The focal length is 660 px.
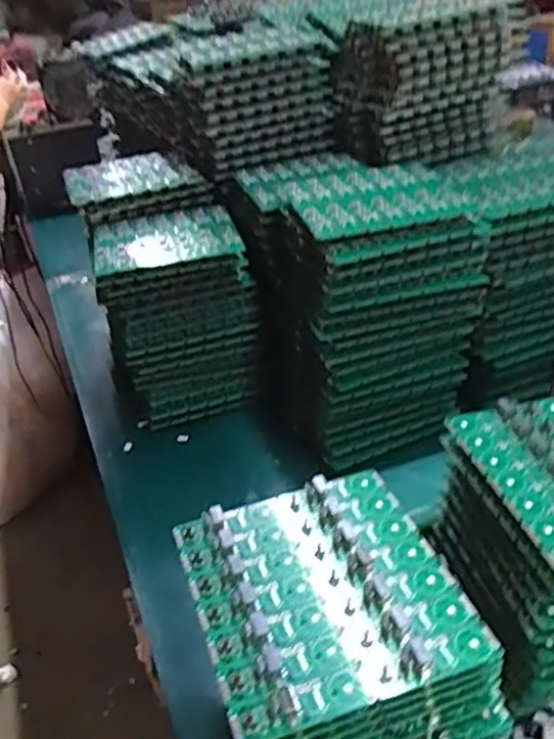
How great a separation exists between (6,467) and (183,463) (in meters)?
1.005

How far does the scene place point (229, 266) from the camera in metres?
0.703

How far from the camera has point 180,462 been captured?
28.31 inches

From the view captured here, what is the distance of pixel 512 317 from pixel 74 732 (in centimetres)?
102.1

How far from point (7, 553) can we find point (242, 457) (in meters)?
1.014

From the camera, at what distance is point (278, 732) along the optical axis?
29.6cm

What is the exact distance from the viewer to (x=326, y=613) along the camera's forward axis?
0.349 meters

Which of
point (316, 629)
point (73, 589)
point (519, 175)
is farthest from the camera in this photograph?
point (73, 589)

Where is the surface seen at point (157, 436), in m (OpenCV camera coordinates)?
(-0.133, 0.077, 0.740)

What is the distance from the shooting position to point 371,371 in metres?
0.632

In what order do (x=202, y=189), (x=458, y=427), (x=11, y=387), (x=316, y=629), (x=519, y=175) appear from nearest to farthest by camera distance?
1. (x=316, y=629)
2. (x=458, y=427)
3. (x=519, y=175)
4. (x=202, y=189)
5. (x=11, y=387)

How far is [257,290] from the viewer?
0.735 metres

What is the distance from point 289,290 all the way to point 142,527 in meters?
0.284

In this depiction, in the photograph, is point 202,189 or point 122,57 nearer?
point 202,189

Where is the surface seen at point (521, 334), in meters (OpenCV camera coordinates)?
(0.255, -0.035, 0.703)

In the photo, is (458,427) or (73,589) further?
(73,589)

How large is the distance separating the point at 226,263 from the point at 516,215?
284 mm

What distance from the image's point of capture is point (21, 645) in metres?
1.299

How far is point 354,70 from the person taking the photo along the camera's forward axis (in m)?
0.785

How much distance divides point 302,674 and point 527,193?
514mm

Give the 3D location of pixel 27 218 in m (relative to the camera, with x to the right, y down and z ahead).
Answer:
(-0.528, -0.316, 1.424)

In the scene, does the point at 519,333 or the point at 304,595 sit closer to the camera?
the point at 304,595

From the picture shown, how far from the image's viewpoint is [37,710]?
1177 mm
